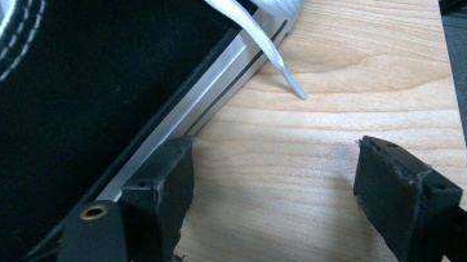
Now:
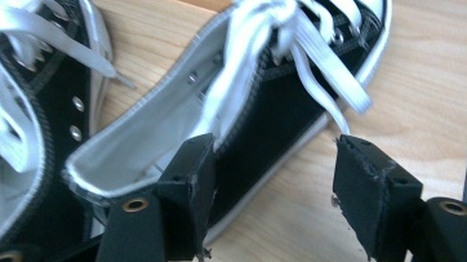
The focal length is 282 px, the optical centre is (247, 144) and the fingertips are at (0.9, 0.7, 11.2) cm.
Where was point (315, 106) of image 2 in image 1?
[218, 19]
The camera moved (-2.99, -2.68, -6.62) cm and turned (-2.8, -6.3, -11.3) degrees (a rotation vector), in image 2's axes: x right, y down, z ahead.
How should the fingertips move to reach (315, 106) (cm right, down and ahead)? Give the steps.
In image 1: (218, 19)
Lens distortion: small
Corrected for the turn = (218, 19) rotated by (2.8, 6.3, 11.3) degrees = (276, 2)
Parallax in y = 2 - 106 = -104 px
Pixels from centre = 2 - 144 = -142 px
Depth = (focal length * move down - pixels from centre * move ahead) / parallax = (282 * (-2.68) - (-142) * (-6.62)) / (-104) = (-755.76 - 940.04) / (-104) = -1695.8 / (-104) = 16.3 cm
Right of the camera = (x - centre x) * depth / focal length = (315 - 247) * 16.3 / 282 = 3.9 cm
Down from the camera = (y - centre y) * depth / focal length = (106 - 144) * 16.3 / 282 = -2.2 cm
From the fingertips = (right, down, depth) - fingertips = (3.9, -2.2, 16.3) - (0.9, 0.7, 11.2) = (3.0, -2.9, 5.1) cm
If I closed now, would that point be between the fingertips? no
